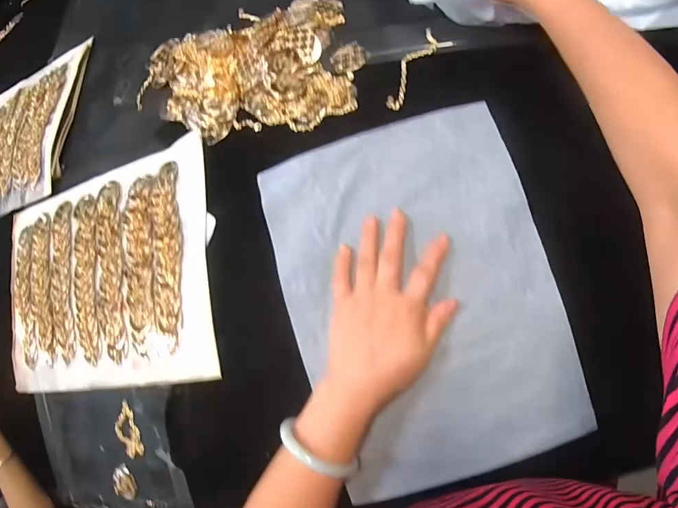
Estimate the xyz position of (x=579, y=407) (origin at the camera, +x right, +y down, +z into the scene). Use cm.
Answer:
(22.0, 14.0, 32.7)

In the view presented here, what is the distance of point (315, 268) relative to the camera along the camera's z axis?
0.410 meters

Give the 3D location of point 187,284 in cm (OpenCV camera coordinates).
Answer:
(-16.3, 3.0, 43.7)

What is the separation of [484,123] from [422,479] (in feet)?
1.158

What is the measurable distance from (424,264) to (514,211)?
0.338ft

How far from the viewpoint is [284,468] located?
322 millimetres

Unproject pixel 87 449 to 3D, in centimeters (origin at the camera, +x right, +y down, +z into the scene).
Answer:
(-34.5, 24.3, 44.8)

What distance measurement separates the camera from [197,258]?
434 millimetres

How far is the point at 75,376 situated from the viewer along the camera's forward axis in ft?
1.541

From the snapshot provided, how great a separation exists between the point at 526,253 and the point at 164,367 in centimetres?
39.5

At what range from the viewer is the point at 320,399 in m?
0.345

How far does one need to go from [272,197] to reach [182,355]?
0.193 meters

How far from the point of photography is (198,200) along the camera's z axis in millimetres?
447

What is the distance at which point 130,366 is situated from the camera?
0.447m

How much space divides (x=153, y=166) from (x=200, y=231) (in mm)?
130

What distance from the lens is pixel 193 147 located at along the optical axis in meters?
0.467

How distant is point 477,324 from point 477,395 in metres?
0.065

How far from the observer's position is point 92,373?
18.18 inches
